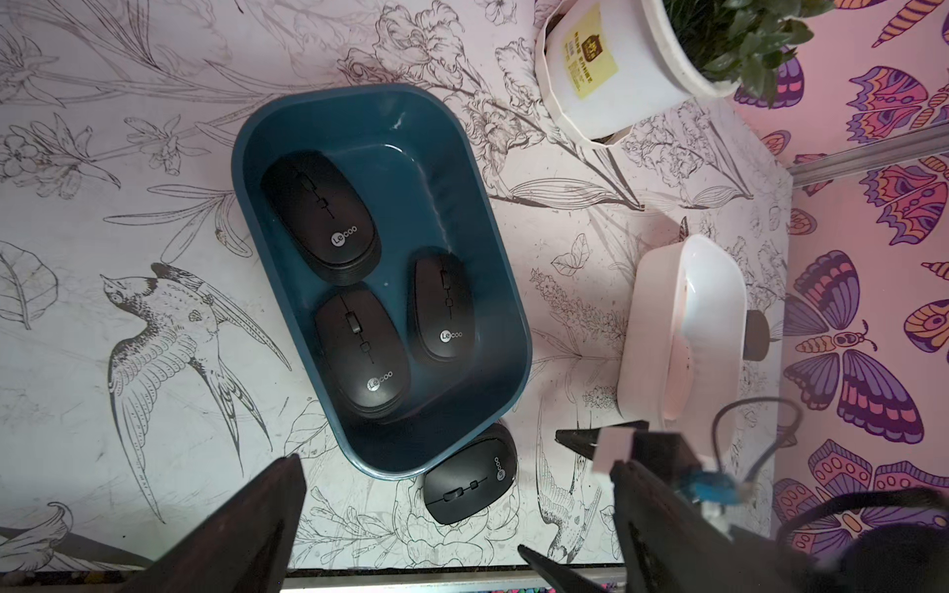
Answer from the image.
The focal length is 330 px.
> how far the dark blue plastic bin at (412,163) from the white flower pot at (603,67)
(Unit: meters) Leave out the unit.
0.204
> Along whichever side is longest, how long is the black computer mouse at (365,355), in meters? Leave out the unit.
0.095
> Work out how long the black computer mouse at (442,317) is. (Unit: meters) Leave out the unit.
0.089
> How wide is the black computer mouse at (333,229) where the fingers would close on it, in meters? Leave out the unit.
0.056
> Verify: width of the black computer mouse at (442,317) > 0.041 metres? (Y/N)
Y.
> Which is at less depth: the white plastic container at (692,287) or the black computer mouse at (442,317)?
black computer mouse
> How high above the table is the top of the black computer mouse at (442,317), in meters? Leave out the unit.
0.033
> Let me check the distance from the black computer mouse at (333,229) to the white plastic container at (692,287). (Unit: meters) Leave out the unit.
0.493
